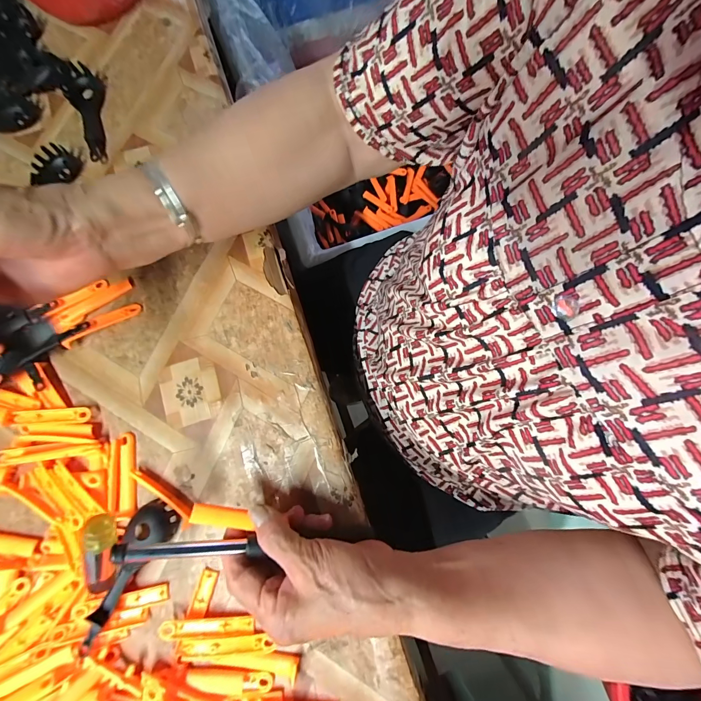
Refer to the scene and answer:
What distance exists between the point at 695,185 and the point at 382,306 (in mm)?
275

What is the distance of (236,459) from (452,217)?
0.279 m

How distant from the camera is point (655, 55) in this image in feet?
0.424

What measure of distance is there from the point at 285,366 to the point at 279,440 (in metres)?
0.070

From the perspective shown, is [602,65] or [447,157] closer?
[602,65]

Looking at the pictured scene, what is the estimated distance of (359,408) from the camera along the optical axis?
3.037 ft

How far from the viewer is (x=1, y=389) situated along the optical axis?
32.1 centimetres

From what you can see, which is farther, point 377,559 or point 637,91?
point 377,559

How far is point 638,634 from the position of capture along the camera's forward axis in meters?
0.220

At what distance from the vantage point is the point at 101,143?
1.226 ft

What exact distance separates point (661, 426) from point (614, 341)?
45mm

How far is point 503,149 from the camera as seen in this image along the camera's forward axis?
0.622 ft

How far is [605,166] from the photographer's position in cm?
14.6

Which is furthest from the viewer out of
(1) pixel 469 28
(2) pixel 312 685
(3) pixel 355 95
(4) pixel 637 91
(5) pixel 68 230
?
(2) pixel 312 685

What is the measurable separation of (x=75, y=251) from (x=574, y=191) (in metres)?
0.303

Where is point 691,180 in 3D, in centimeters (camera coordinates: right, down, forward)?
(13.3, -6.6, 12.7)

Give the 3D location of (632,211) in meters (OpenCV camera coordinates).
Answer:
(0.124, -0.061, 0.143)

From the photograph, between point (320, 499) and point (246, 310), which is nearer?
point (320, 499)

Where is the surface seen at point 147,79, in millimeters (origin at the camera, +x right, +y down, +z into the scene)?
(-248, -330, 397)

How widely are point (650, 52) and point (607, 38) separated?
1.9 cm

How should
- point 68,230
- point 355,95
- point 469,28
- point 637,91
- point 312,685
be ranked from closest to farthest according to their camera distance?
point 637,91 → point 469,28 → point 68,230 → point 355,95 → point 312,685

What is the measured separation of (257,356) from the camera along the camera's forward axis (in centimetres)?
32.5

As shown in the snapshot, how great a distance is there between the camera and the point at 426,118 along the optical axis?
23.1 centimetres
